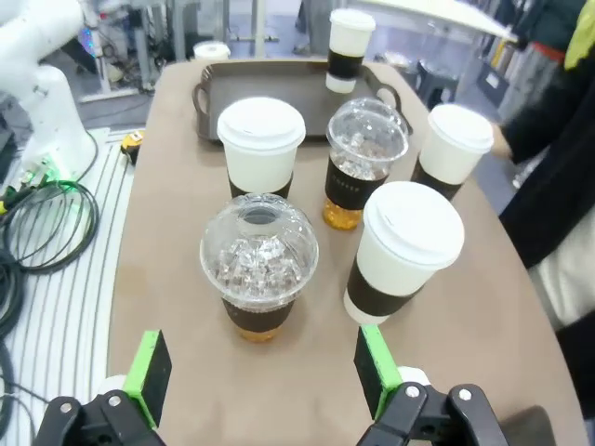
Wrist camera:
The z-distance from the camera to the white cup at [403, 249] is 10 inches.
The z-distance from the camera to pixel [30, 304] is 19 inches.
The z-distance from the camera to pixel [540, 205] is 18 inches.
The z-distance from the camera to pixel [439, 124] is 14 inches.
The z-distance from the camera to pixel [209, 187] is 19 inches.
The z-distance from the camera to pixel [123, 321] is 14 inches.
